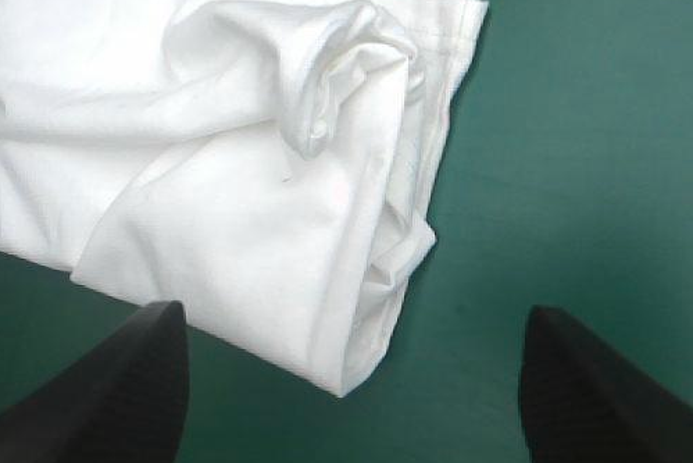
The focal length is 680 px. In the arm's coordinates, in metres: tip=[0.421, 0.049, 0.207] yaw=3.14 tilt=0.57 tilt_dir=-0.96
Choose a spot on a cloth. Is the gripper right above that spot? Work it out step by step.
Cloth: at (207, 131)
Spot straight below the gripper: (473, 299)
Error right in the image ≈ -0.096 m
Error up in the image ≈ 0.059 m
Image right, in the arm's axes = (cos(yaw), sin(yaw)) = (cos(3.14), sin(3.14)) = (-1.000, 0.002)
Image up, in the arm's axes = (-sin(yaw), cos(yaw)) = (-0.002, -1.000)
Move = error right × image right + error up × image up = -0.096 × (-1.000, 0.002) + 0.059 × (-0.002, -1.000) = (0.096, -0.059) m
Goal = tip + move = (0.421, 0.049) + (0.096, -0.059) = (0.517, -0.010) m
Distance to move = √(0.096² + (-0.059)²) = 0.113 m
Lined up (within 0.02 m)? 0.113 ≥ 0.02, so no
